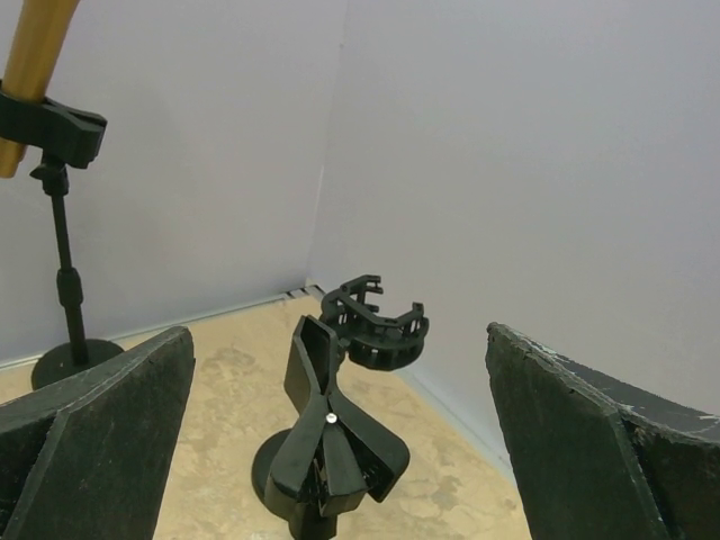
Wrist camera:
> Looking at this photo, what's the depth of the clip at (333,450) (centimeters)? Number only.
17
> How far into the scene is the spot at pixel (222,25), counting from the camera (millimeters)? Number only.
601
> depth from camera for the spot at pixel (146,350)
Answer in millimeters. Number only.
118
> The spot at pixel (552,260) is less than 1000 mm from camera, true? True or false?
true
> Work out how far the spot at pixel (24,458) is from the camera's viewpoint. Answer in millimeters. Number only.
69
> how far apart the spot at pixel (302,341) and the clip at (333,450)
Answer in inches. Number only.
2
